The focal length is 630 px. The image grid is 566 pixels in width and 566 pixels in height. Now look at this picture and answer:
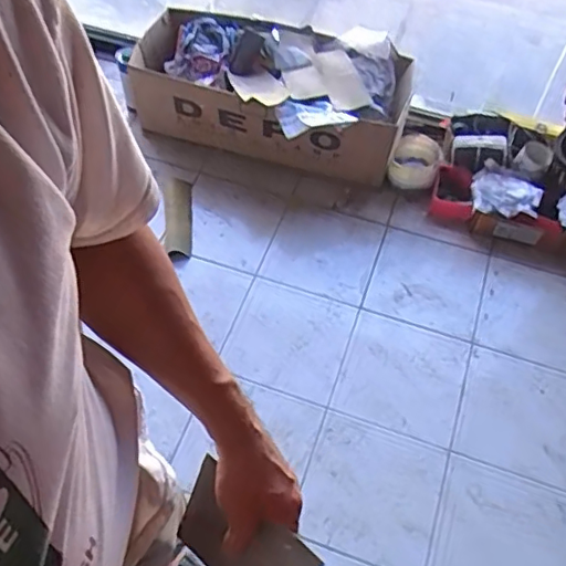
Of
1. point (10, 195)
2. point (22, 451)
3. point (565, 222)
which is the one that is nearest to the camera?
point (10, 195)

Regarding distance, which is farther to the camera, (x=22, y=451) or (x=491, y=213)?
(x=491, y=213)

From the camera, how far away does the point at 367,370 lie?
1580 millimetres

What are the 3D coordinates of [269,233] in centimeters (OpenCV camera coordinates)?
(-3.9, -13.9, 176.6)

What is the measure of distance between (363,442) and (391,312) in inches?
14.22

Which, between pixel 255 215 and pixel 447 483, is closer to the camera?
pixel 447 483

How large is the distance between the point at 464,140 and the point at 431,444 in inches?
34.44

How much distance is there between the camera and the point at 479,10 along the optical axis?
2614 mm

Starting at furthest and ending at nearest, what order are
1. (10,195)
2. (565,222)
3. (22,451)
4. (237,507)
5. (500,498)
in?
(565,222) → (500,498) → (237,507) → (22,451) → (10,195)

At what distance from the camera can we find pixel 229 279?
5.599 ft

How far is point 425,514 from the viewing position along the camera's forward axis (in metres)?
1.388

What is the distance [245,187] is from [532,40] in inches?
56.88

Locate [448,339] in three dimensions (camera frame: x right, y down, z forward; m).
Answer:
(0.421, 0.145, 1.616)

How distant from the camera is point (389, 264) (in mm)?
1730

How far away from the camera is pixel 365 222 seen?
70.74 inches

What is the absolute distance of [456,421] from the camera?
1.517m

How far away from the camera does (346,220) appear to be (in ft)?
5.876

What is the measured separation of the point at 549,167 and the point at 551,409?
67.0 cm

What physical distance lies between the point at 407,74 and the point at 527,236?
0.549 metres

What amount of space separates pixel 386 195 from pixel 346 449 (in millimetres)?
760

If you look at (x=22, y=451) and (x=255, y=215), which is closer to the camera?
(x=22, y=451)

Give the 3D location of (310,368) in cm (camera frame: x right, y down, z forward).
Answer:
(6.8, 21.4, 158.3)

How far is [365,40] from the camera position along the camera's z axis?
5.737 ft
